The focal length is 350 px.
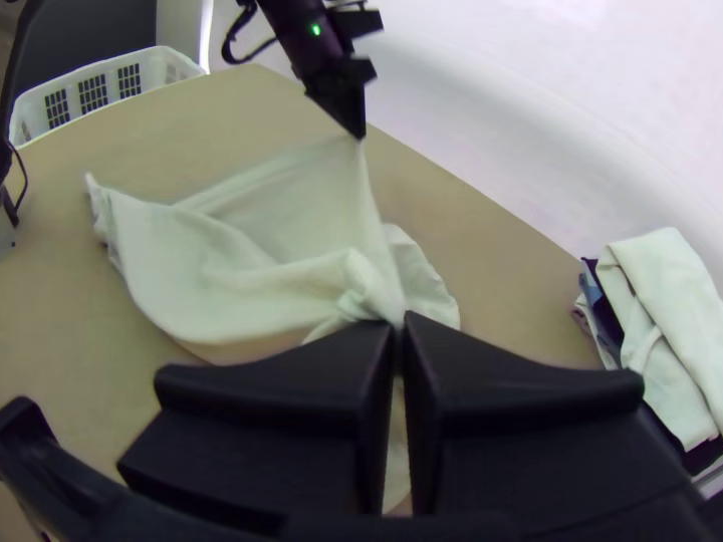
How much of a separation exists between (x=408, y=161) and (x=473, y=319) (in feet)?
1.03

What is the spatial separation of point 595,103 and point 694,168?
198 mm

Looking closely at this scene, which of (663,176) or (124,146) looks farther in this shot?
(124,146)

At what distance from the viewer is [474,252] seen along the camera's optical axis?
45.3cm

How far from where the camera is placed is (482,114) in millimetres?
533

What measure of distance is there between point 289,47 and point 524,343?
409 mm

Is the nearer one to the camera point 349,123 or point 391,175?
point 349,123

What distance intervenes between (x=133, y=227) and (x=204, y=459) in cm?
34.8

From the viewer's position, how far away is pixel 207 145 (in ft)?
1.63

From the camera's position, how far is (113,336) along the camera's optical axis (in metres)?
0.28

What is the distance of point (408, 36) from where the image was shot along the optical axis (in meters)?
0.53

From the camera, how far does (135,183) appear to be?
0.41m

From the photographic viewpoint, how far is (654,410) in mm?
237

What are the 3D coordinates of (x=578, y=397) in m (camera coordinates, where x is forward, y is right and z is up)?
(0.036, 0.027, -0.018)

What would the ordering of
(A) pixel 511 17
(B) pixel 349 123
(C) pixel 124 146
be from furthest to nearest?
1. (C) pixel 124 146
2. (A) pixel 511 17
3. (B) pixel 349 123

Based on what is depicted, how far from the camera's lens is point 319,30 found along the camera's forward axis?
0.26 meters

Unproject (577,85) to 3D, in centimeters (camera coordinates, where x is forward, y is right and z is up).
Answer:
(39.5, 32.8, 27.9)

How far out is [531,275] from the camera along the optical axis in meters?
0.44

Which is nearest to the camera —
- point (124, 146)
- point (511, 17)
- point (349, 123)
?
point (349, 123)

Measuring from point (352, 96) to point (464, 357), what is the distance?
1.032ft

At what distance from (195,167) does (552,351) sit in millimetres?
550

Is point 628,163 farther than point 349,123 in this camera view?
Yes

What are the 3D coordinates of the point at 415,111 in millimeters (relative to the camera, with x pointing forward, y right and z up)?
(618, 101, 310)
